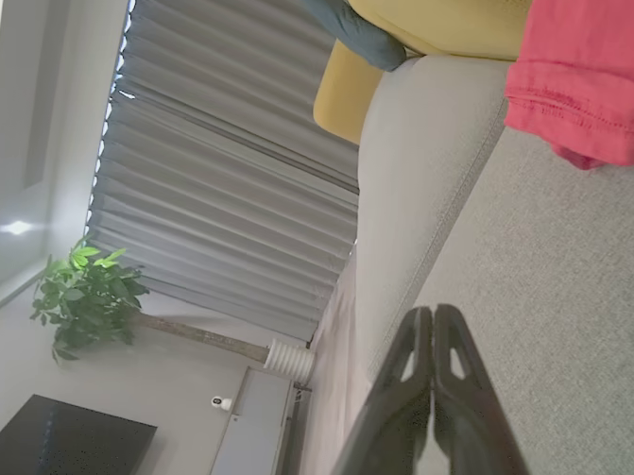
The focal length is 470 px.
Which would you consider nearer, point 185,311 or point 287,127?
point 287,127

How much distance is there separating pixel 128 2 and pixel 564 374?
411.5 centimetres

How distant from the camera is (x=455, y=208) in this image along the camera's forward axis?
0.625 m

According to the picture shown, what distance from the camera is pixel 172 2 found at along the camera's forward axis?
3679 mm

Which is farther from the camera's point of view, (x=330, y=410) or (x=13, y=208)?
(x=13, y=208)

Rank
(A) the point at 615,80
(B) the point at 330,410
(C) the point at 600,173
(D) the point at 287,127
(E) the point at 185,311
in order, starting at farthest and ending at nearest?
(E) the point at 185,311 > (D) the point at 287,127 > (B) the point at 330,410 > (C) the point at 600,173 > (A) the point at 615,80

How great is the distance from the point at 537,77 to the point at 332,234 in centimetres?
389.5

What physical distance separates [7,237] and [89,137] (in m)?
0.931

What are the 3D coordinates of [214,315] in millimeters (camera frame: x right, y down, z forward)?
(-898, 719, 4479)

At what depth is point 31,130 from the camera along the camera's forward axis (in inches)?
147.78

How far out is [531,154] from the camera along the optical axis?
1.015 feet

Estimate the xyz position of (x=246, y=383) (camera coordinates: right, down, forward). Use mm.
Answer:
(-469, 986, 3234)

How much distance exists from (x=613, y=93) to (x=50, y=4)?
397.1 centimetres

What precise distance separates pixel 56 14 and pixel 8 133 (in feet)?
2.717

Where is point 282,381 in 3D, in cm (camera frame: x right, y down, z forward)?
(-24.1, 103.0, 337.3)

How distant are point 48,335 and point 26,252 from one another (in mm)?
955

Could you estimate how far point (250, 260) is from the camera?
429.6 centimetres

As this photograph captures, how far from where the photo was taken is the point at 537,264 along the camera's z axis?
24.2cm

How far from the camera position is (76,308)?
11.579 feet

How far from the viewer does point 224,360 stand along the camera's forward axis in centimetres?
385.9

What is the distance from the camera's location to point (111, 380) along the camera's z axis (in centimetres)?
338.9

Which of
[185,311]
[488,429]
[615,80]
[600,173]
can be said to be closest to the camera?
[488,429]

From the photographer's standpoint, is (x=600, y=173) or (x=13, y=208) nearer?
(x=600, y=173)
